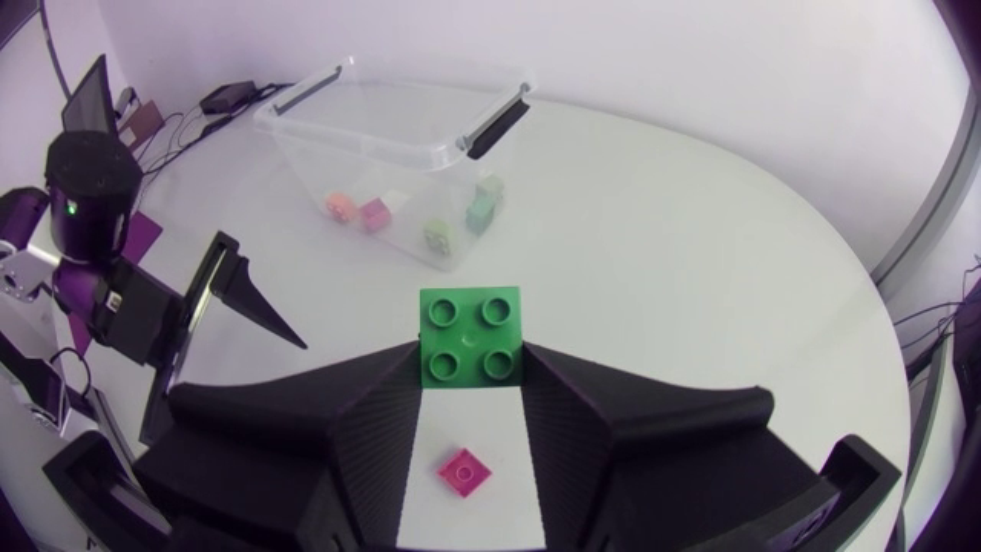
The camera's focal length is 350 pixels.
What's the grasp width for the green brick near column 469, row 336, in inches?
It measures about 1.3 in.
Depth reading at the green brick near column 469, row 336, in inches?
That's 4.3 in.
